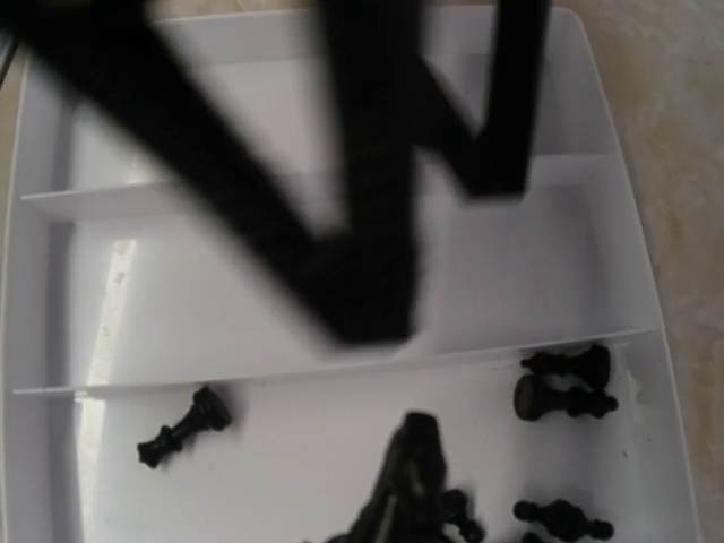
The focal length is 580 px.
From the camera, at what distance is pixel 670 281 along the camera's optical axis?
0.266 m

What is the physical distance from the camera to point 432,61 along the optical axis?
289 mm

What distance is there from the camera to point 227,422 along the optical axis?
8.75 inches

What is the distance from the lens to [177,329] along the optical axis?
0.789 feet

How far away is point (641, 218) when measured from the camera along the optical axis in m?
0.274

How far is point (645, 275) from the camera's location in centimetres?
22.9

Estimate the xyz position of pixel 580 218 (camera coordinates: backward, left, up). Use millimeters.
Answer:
(-271, -109, 26)

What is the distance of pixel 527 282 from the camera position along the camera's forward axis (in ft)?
0.852

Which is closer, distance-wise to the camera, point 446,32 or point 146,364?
point 146,364

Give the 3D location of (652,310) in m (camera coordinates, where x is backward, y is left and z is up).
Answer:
(-0.227, -0.124, -0.016)

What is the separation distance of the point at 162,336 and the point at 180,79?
7.00 inches

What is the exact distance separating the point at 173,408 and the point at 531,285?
6.58 inches

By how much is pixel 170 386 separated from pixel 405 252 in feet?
0.588

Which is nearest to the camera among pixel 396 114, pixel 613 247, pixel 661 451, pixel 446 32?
pixel 396 114

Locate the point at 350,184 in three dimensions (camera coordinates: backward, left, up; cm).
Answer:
(-7.2, 0.1, 1.1)

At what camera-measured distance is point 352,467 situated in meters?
0.230

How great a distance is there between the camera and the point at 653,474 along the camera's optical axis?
22.7 cm

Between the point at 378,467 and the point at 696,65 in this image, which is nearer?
the point at 378,467

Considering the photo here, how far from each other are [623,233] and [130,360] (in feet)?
0.734

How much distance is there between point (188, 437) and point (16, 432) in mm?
68

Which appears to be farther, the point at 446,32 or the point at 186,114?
the point at 446,32

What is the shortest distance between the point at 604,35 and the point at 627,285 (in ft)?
0.512

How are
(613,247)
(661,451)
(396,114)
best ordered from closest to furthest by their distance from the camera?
1. (396,114)
2. (661,451)
3. (613,247)
